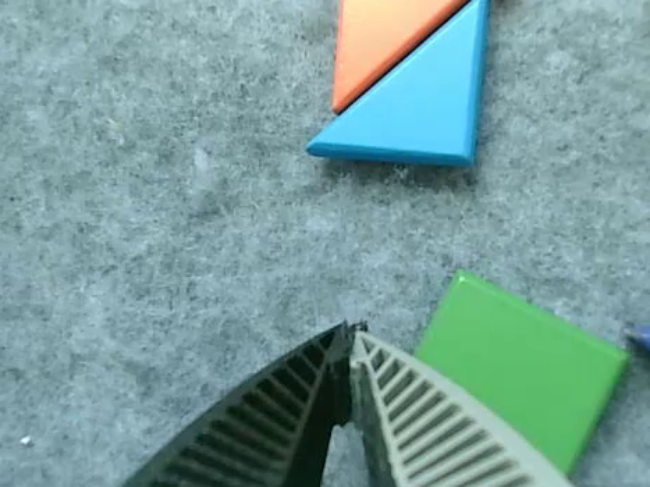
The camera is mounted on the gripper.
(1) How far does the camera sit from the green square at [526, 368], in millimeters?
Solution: 116 millimeters
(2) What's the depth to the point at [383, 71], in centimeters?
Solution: 12.8 centimeters
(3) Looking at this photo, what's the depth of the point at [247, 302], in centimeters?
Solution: 14.0 centimeters
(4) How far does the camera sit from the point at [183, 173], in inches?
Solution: 5.7 inches
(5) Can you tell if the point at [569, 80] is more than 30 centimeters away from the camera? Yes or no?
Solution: No
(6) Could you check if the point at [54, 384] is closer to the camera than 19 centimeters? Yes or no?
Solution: Yes
